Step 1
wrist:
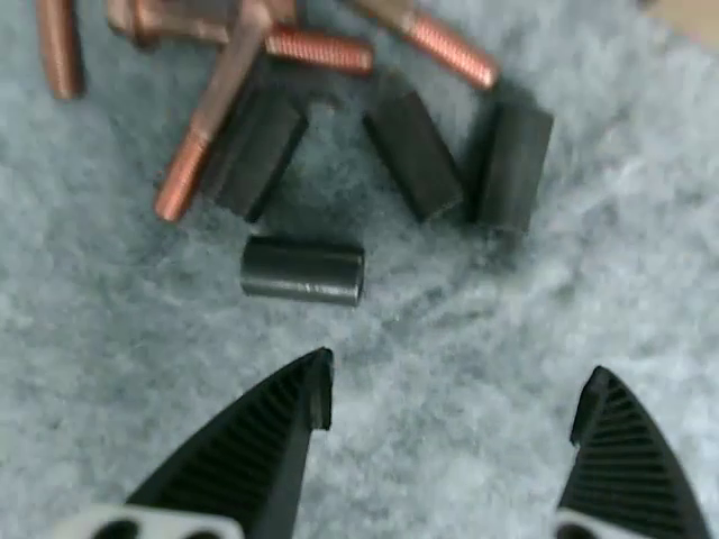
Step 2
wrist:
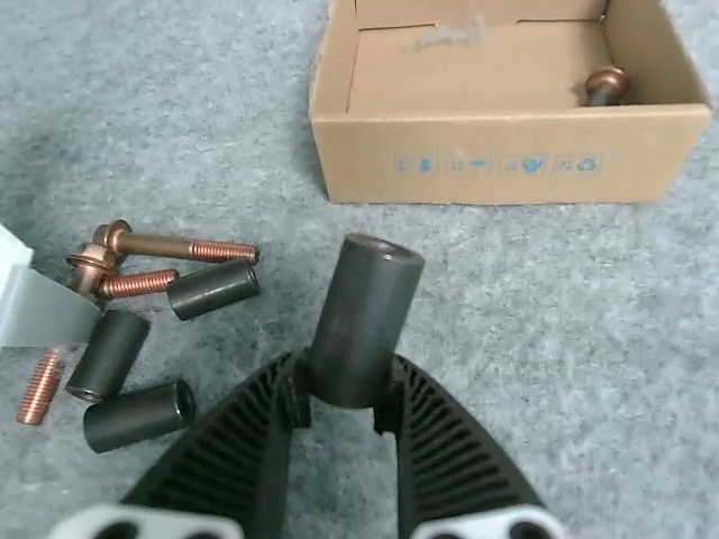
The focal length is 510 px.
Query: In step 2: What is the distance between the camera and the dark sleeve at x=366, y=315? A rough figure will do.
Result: 11 cm
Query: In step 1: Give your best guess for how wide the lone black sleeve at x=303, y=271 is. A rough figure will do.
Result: 2 cm
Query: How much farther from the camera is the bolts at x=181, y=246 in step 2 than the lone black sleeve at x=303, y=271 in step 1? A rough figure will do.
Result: 8 cm
